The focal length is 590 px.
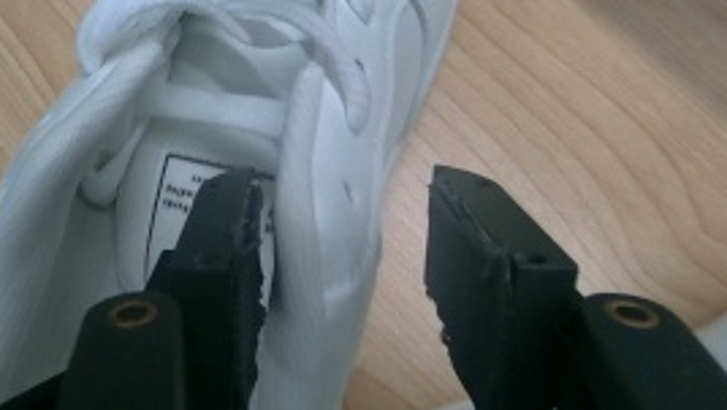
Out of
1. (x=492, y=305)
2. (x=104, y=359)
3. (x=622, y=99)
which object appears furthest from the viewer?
(x=622, y=99)

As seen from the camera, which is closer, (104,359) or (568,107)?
(104,359)

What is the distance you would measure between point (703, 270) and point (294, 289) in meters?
0.157

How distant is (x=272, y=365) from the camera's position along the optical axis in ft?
0.346

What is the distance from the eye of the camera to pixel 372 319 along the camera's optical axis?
0.193m

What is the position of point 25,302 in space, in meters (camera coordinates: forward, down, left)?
(0.091, 0.016, 0.055)

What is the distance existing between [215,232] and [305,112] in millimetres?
44

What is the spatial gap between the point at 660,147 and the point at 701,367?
0.166m

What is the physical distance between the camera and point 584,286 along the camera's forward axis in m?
0.200

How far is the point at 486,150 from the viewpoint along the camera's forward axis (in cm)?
20.9

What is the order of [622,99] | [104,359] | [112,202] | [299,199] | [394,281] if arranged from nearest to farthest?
[104,359] < [299,199] < [112,202] < [394,281] < [622,99]

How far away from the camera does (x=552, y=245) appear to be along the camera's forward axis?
8.2cm

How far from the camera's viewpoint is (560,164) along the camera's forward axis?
209mm

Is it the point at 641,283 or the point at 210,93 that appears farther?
the point at 641,283

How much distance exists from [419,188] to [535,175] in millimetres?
40

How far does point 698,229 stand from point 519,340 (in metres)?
0.157

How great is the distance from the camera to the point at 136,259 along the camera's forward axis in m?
0.129

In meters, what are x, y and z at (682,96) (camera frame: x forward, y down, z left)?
(0.218, -0.038, -0.111)

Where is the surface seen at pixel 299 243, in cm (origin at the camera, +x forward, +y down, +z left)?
(9.9, 0.6, 1.1)

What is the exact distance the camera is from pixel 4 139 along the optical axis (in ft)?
0.651

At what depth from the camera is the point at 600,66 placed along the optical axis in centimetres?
21.9

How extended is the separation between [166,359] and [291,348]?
0.155ft

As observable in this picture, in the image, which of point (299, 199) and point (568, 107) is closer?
point (299, 199)
